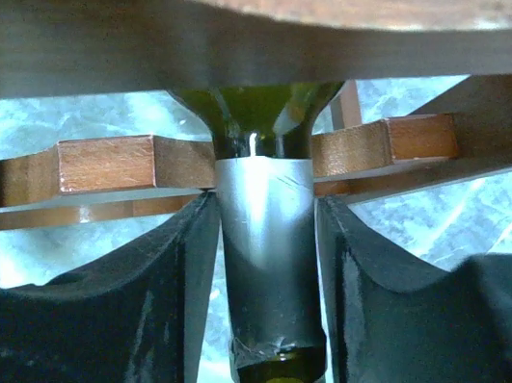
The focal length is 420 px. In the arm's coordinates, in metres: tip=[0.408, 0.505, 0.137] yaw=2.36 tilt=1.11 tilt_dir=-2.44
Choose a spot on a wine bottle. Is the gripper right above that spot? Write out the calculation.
Wine bottle: at (257, 117)
Spot straight below the gripper: (268, 202)
Gap right in the image ≈ -0.008 m
Gap up in the image ≈ 0.021 m
Image right, in the arm's axes = (cos(yaw), sin(yaw)) = (cos(2.36), sin(2.36)) = (-0.710, 0.704)
Image up, in the arm's axes = (-sin(yaw), cos(yaw)) = (-0.704, -0.710)
Move = gap right × image right + gap up × image up = -0.008 × (-0.710, 0.704) + 0.021 × (-0.704, -0.710) = (-0.009, -0.021) m
New position = tip + move = (0.408, 0.505) + (-0.009, -0.021) = (0.399, 0.484) m
Length of the move = √((-0.009)² + (-0.021)²) = 0.023 m
Lined up (within 0.02 m)? 0.023 ≥ 0.02, so no
